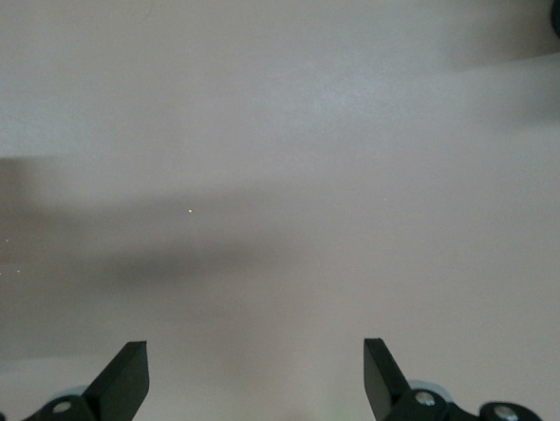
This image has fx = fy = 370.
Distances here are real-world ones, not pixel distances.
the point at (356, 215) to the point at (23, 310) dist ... 59 centimetres
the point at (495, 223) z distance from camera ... 58 centimetres
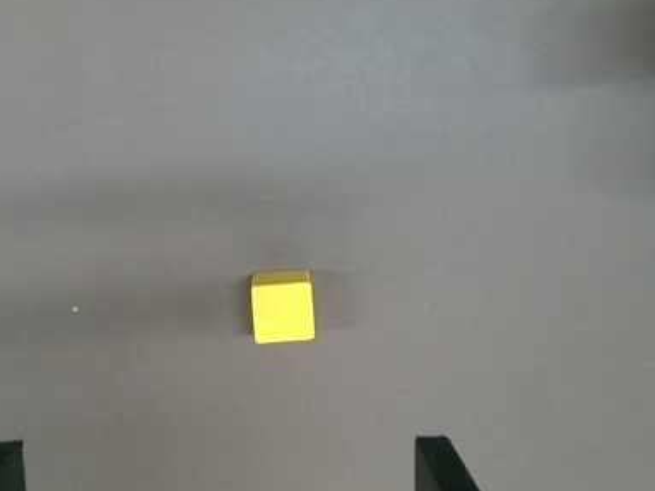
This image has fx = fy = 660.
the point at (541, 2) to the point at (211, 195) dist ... 32 centimetres
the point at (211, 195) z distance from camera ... 57 centimetres
